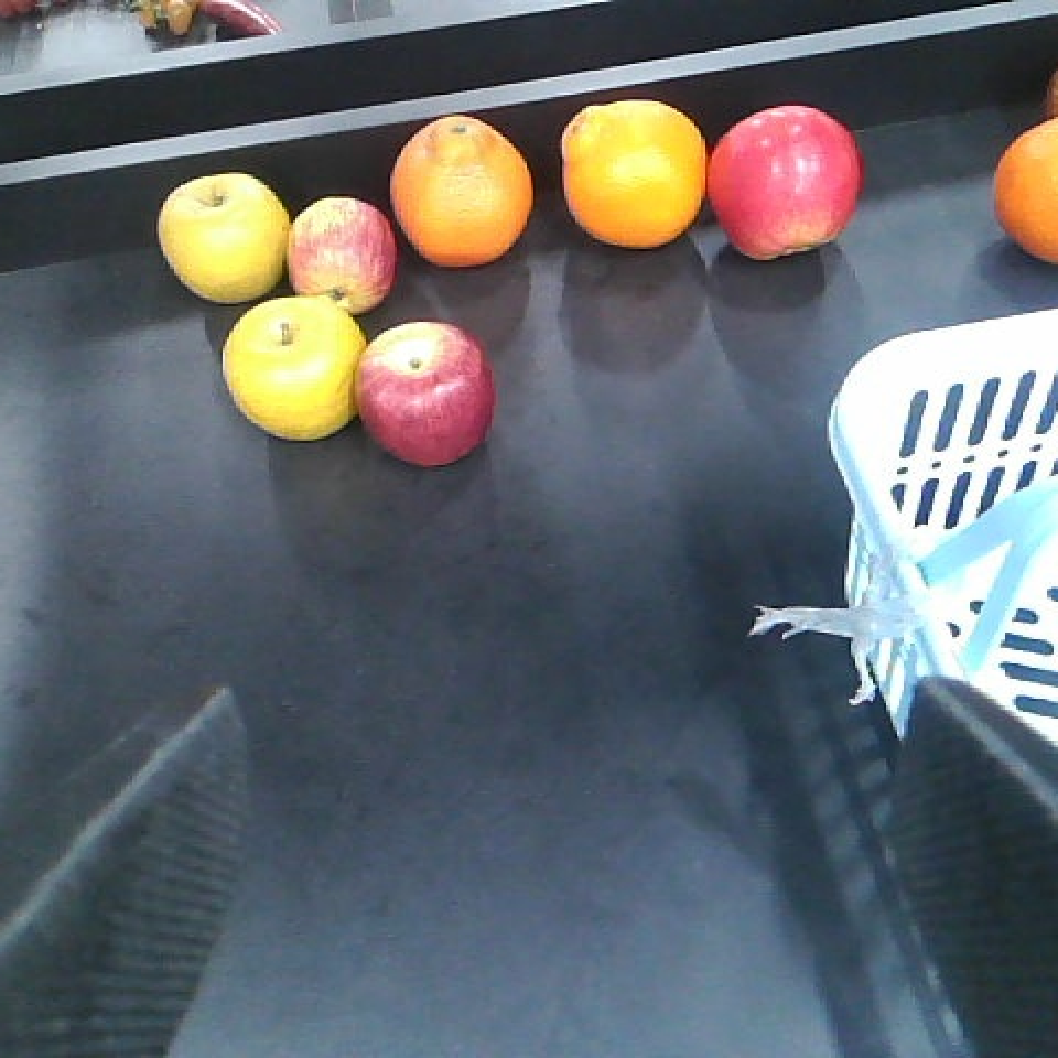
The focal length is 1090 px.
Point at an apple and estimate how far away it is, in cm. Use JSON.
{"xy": [426, 395], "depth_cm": 58.4}
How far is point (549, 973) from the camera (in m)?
0.461
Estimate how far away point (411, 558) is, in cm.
59.2
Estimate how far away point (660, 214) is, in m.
0.688
